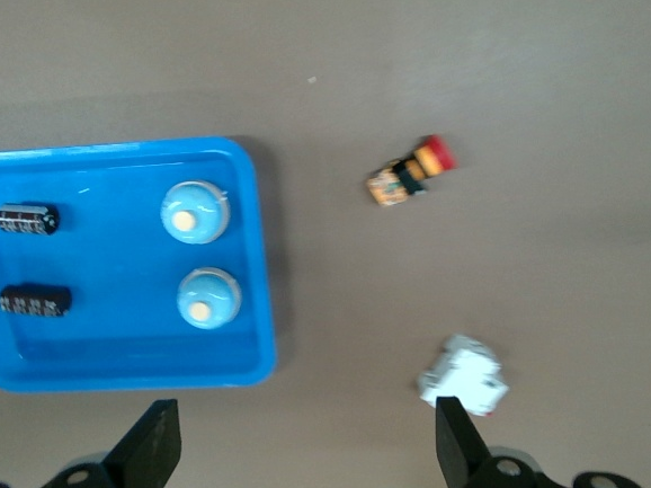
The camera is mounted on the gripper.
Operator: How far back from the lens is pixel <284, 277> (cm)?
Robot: The camera is 47.1 centimeters from pixel <284, 277>.
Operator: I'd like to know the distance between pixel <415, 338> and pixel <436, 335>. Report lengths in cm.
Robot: I get 2.4 centimeters.
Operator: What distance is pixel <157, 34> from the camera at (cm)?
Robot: Around 40.9 centimeters.
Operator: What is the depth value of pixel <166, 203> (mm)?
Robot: It's about 419 millimeters away.
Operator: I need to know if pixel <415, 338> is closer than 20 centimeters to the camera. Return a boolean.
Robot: false
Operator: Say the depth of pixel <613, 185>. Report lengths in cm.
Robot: Its depth is about 41.9 centimeters.
